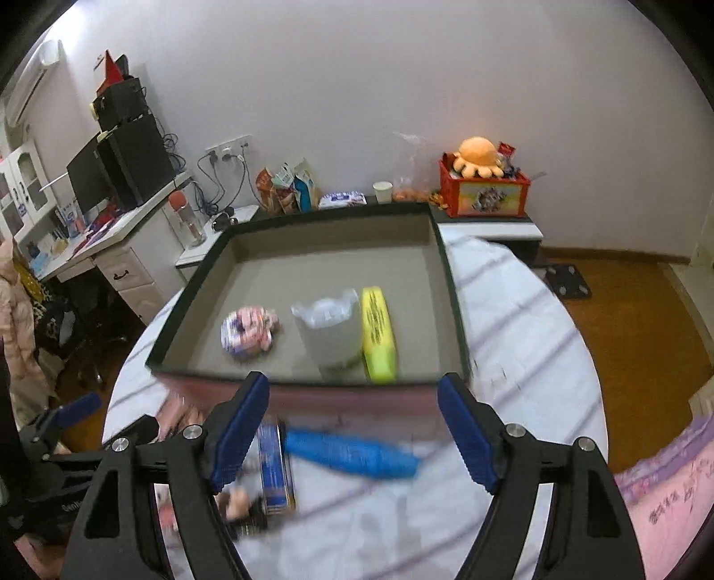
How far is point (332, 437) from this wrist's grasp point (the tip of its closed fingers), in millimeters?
93

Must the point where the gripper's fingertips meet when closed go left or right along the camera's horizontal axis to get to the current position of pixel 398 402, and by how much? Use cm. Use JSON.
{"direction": "right", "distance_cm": 3.2}

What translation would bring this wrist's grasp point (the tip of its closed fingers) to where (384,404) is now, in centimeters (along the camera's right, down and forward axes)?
(2.3, 3.6, 6.2)

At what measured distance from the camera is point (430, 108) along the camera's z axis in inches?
32.93

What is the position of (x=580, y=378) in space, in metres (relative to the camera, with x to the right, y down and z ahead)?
(0.212, 0.067, 0.184)

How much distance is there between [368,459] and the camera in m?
0.17

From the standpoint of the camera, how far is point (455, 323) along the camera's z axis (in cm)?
20.0

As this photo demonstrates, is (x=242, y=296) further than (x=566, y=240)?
No

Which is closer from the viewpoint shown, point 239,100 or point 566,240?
point 239,100

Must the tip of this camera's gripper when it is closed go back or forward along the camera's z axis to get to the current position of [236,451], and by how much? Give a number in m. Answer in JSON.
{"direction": "back", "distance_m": 0.054}

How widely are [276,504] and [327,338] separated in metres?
0.14

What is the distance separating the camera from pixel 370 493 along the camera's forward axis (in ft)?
0.55

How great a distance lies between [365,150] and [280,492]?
3.749 ft

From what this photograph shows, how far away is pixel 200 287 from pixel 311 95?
95.9 centimetres

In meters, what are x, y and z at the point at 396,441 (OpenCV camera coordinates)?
(0.034, 0.104, 0.192)

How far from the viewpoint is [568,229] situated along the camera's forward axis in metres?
1.13

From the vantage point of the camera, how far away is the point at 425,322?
261 mm

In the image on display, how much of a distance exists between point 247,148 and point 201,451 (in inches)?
49.78

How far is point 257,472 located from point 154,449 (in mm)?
154

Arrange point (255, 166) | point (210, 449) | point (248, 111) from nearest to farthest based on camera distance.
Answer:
point (210, 449) < point (248, 111) < point (255, 166)

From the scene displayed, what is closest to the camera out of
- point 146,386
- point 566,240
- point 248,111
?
point 146,386

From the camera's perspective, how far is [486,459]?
65mm

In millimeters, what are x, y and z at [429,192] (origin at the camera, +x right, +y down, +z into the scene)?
(331, -482, 1070)

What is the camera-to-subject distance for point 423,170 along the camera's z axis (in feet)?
3.30

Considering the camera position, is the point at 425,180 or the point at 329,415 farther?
the point at 425,180

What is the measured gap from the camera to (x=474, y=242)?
13.09 inches

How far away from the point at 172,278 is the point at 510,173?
4.742 ft
